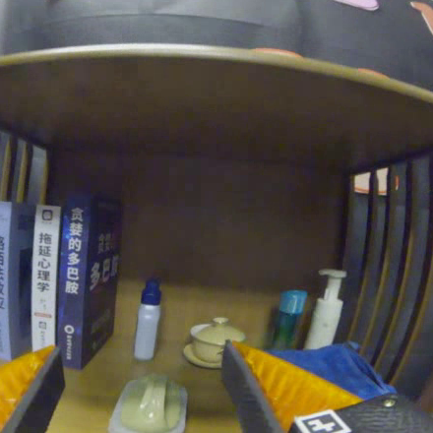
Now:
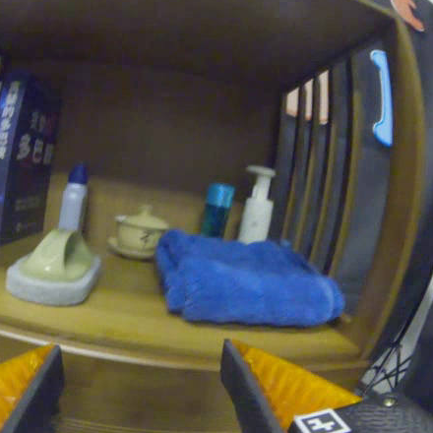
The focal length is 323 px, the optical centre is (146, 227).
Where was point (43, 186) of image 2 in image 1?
[112, 298]
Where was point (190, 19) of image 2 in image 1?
[260, 125]
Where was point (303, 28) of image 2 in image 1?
[382, 132]
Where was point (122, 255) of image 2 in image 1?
[199, 365]
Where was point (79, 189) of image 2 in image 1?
[153, 310]
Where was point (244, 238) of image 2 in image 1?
[314, 341]
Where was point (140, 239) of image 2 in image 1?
[217, 354]
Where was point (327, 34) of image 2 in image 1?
[409, 135]
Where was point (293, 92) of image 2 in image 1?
[364, 174]
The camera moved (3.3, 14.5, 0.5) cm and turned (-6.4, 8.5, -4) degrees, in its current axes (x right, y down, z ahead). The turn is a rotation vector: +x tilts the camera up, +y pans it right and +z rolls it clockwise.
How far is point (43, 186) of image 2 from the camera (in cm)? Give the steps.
Match in image 1: (112, 298)
Lens distortion: too large to triangulate
Depth by eye ≈ 53.5 cm
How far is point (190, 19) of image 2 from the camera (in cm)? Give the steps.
Match in image 1: (260, 125)
Lens distortion: too large to triangulate
Depth by eye ≈ 32.9 cm
